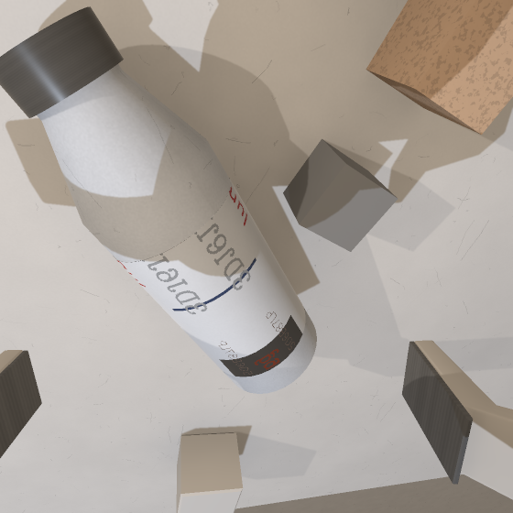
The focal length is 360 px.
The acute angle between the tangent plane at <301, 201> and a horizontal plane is 90°.
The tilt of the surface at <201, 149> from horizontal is 74°.
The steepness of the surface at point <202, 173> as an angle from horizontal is 56°.
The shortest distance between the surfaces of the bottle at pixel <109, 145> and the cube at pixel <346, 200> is 14 millimeters.
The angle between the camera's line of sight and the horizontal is 53°.
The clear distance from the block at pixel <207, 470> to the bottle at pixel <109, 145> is 101 millimeters.
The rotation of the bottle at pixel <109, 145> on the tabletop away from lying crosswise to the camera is 64°.
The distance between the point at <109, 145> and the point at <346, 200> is 80 millimeters.
